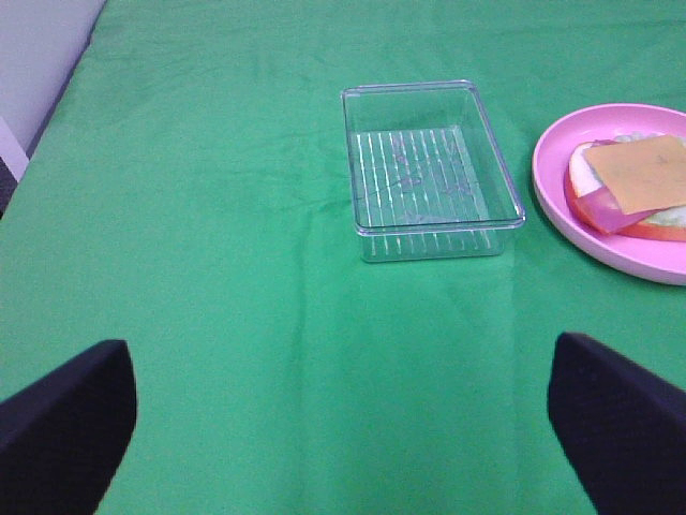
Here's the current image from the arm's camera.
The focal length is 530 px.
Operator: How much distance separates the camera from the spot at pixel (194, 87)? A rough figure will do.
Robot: 62cm
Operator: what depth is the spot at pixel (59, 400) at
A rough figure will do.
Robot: 9cm
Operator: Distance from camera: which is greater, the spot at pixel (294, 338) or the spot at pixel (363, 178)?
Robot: the spot at pixel (363, 178)
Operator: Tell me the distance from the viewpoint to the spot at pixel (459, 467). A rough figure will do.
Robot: 34cm
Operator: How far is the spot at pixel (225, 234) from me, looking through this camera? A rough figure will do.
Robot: 47cm
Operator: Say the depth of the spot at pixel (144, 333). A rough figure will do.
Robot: 41cm
